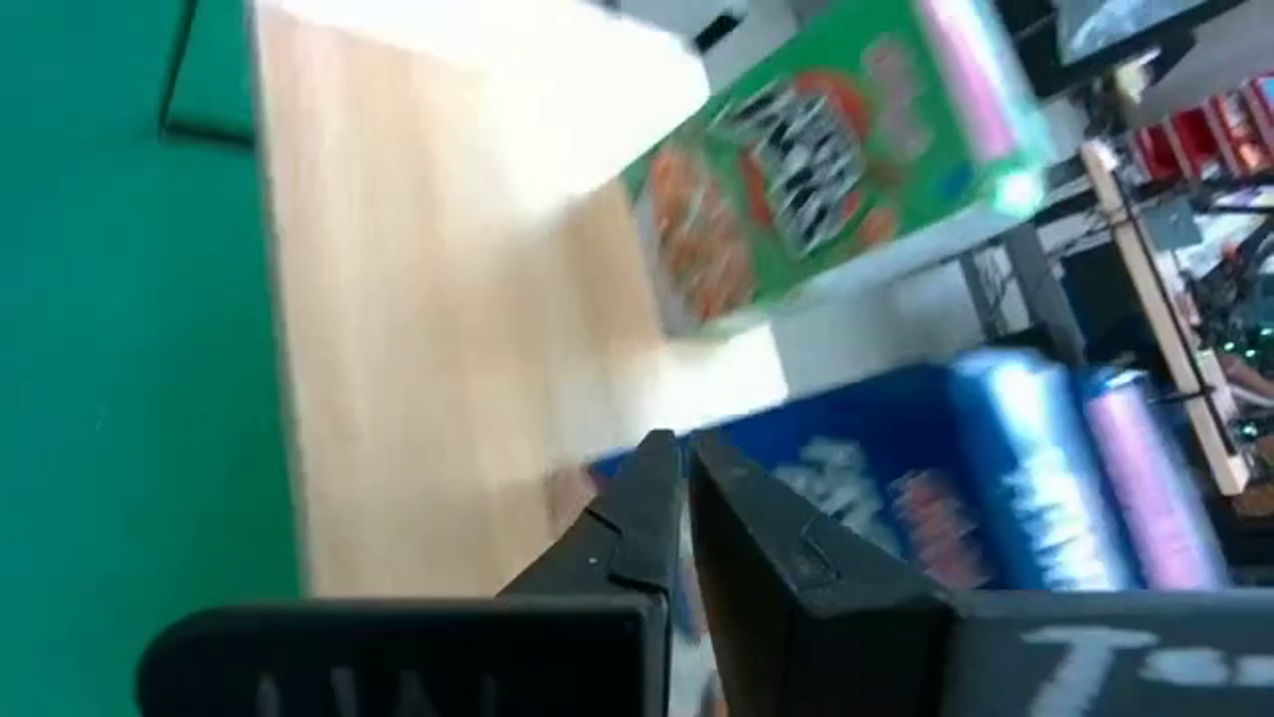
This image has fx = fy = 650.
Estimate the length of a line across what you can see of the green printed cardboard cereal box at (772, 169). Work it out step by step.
Physical span: about 12.8 cm
Edges: (637, 215), (1023, 84)
Apparent span = sqrt((1023 - 637)^2 + (215 - 84)^2) = 408 px
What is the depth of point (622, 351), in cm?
22.5
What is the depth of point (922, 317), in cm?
282.7
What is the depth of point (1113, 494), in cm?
14.8
